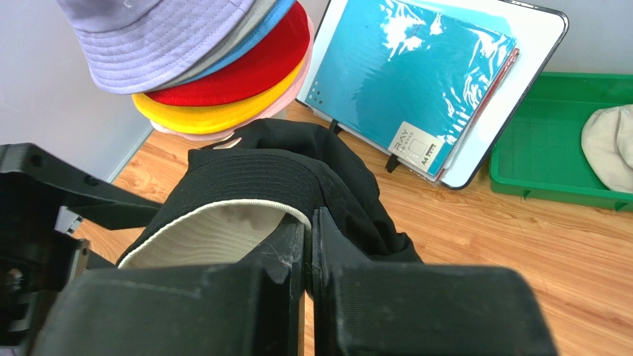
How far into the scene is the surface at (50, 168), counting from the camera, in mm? It's about 194 mm away.
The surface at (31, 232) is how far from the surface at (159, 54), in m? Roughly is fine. Best guess: 0.15 m.
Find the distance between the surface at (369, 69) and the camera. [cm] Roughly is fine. Estimated at 59 cm.
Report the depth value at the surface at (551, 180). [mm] Around 542 mm.
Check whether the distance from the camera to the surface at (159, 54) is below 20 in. Yes
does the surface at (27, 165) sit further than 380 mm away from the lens No
